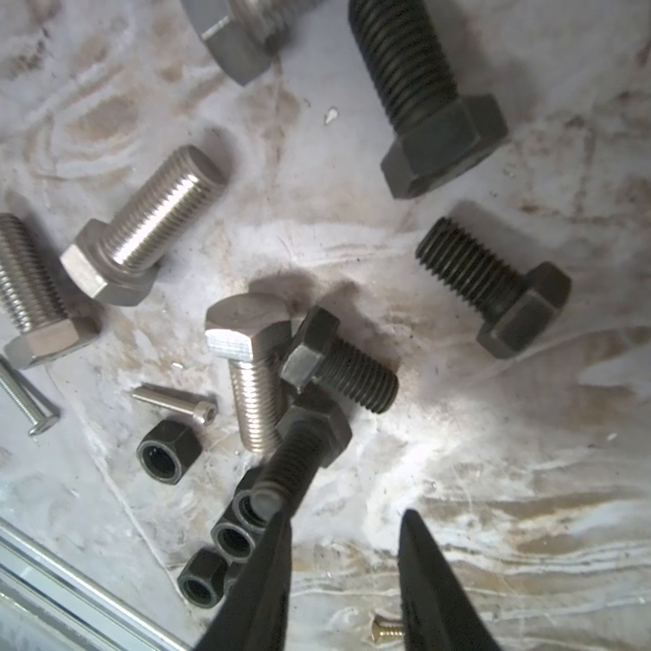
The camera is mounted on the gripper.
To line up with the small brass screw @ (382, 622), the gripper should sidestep right.
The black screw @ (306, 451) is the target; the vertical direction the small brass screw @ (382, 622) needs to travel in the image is up.
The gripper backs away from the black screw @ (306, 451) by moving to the right.
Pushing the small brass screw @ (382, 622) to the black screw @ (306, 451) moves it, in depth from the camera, closer
